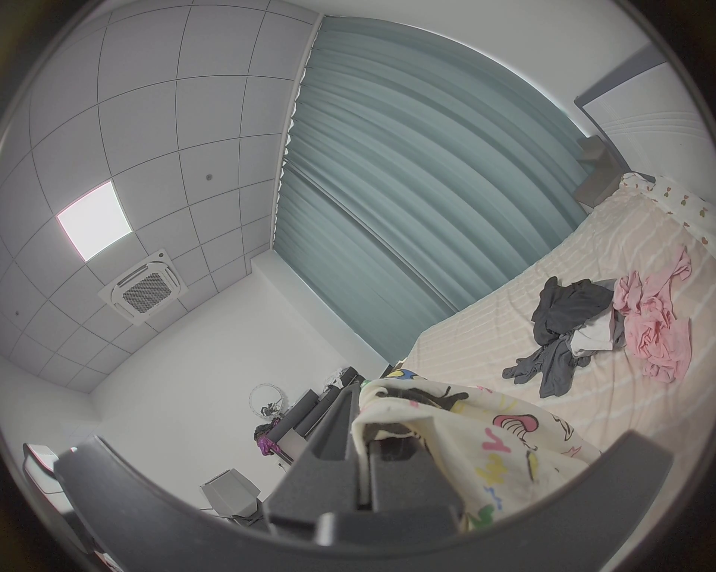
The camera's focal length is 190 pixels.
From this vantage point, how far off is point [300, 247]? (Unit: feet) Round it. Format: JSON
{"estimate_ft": 9}
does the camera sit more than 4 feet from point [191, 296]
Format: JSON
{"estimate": true}
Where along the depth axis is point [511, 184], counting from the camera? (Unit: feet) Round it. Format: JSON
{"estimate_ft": 3}
